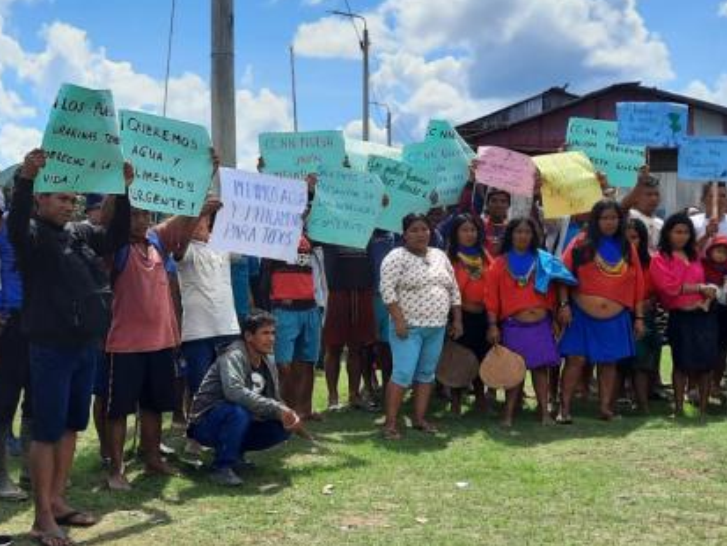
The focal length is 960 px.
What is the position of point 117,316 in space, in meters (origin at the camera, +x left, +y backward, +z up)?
(1.60, -6.12, -0.28)

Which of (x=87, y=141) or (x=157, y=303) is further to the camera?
(x=157, y=303)

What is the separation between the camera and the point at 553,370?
9.22 metres

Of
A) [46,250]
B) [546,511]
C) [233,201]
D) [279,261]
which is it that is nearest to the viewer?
[46,250]

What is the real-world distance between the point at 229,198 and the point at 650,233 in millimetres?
4518

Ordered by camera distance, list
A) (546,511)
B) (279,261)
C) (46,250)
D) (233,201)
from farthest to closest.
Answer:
(279,261) → (233,201) → (546,511) → (46,250)

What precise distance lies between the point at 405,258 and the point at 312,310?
0.92 meters

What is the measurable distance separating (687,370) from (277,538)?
5055mm

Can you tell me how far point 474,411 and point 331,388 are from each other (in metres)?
1.33

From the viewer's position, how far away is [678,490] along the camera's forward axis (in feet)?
20.6

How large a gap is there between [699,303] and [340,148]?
346cm

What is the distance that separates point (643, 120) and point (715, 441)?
11.8 feet

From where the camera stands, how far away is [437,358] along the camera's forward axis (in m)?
8.20

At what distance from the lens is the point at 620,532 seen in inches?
210

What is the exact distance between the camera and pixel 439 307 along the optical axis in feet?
26.2

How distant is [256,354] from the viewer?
6.67 m

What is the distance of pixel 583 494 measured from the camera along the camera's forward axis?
615cm

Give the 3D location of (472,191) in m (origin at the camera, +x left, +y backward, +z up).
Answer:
(-1.12, -10.27, 0.85)

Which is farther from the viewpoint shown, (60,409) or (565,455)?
(565,455)

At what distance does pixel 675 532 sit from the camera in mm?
5365

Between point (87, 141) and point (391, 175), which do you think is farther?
point (391, 175)

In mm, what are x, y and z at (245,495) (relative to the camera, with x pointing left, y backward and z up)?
(758, -6115, -1432)

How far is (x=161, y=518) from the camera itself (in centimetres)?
554
